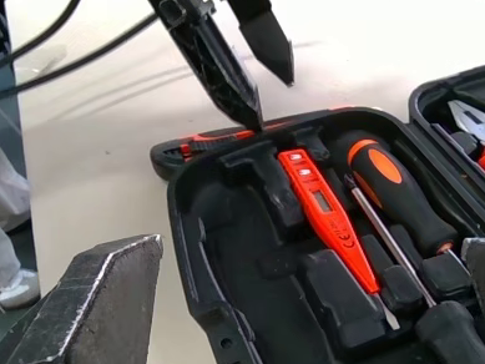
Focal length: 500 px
position of the orange-and-black handle wrt camera, x right, y down, z forward, units millimeters?

51, -28, 245

